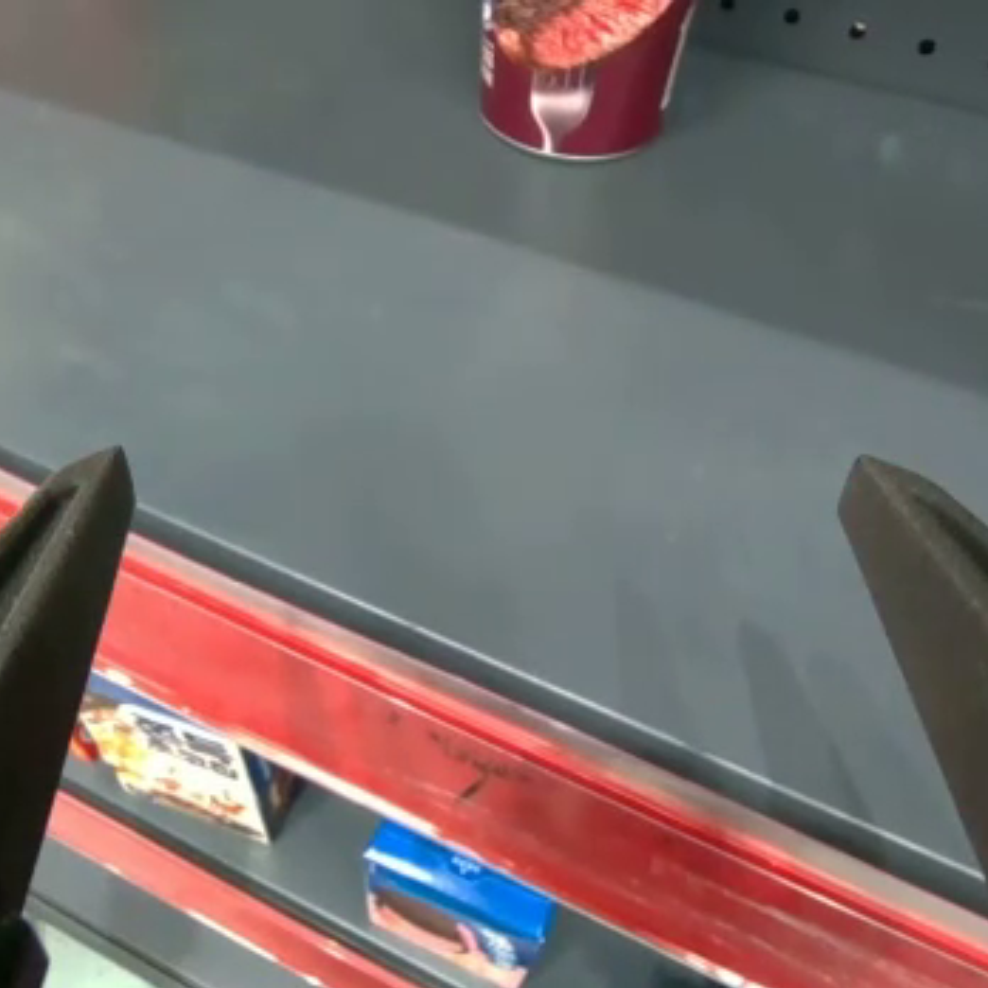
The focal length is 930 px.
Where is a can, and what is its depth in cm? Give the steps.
Location: (580, 55)
Edges: (484, 80), (674, 80)
Apparent span = 674 - 484 = 190 px
Physical span ≈ 6.8 cm
Depth = focal length * physical span / apparent span = 930 * 6.8 / 190 = 33.3 cm
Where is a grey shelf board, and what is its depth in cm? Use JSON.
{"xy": [492, 384], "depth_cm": 27.6}
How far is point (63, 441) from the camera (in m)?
0.258
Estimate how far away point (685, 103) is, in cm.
36.3
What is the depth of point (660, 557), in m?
0.243
